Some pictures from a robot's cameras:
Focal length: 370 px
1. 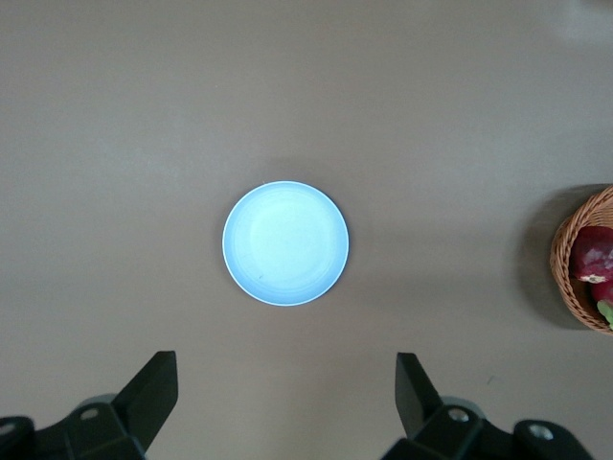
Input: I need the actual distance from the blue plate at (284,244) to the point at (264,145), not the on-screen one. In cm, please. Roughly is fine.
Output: 16
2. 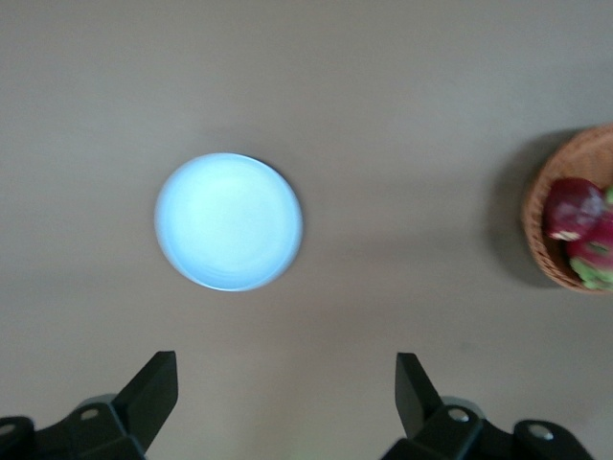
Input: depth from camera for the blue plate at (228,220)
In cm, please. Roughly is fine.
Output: 55
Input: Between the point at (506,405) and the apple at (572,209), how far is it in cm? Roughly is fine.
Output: 37
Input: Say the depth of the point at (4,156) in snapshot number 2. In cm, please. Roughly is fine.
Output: 52
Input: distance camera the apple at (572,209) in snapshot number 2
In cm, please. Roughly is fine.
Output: 48
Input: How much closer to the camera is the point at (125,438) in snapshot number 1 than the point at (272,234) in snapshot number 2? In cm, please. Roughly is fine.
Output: 46
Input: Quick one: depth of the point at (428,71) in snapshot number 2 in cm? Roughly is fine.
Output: 53
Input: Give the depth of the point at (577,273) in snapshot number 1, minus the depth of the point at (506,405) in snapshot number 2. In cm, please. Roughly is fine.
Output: -9
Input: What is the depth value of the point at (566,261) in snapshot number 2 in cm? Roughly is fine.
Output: 54
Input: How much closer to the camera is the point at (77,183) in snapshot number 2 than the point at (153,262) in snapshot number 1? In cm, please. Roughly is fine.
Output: 8
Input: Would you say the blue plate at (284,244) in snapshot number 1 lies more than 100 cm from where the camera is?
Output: No.
